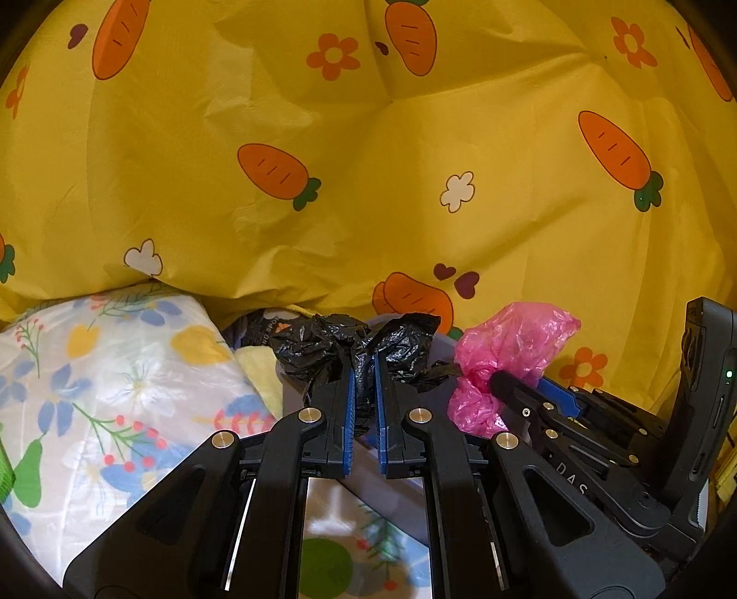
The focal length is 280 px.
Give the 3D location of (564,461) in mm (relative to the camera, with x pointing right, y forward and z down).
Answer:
(82, 78, 69)

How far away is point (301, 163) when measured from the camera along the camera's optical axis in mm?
428

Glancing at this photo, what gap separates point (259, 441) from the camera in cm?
7.1

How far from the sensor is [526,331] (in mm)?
157

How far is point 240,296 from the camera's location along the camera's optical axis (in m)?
0.465

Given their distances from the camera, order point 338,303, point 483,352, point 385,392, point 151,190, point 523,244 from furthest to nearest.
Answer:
point 338,303, point 523,244, point 151,190, point 483,352, point 385,392

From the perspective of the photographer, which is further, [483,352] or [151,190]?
[151,190]

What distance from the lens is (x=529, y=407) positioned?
126 mm

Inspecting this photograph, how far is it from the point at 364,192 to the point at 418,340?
0.419 metres

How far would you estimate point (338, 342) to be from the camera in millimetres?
138

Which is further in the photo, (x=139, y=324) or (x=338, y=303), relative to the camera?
(x=338, y=303)

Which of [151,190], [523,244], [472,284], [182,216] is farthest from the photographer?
[472,284]

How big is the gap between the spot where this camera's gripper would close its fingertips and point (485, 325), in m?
0.104

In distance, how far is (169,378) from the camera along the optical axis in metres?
0.239

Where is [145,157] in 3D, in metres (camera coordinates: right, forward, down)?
(-0.270, 0.235, -0.168)

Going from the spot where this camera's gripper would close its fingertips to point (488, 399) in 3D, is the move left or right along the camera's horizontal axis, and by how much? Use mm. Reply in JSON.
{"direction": "right", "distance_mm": 81}

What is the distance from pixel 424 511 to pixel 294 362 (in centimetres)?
14.6

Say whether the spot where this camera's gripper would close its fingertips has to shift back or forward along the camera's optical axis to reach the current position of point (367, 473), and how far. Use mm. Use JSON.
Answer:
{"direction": "forward", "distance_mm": 51}

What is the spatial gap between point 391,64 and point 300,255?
0.396 meters

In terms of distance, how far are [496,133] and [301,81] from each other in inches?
12.28

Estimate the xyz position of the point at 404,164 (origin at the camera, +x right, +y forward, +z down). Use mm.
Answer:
(70, 452, -226)

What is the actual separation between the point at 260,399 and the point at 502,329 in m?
0.243

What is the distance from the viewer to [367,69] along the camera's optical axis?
1.146 feet

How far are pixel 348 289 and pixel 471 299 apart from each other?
24.8 centimetres

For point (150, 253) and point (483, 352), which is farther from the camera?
point (150, 253)

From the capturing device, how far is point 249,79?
304 mm

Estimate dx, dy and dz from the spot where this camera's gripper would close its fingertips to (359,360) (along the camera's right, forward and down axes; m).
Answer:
(-0.002, -0.007, -0.005)
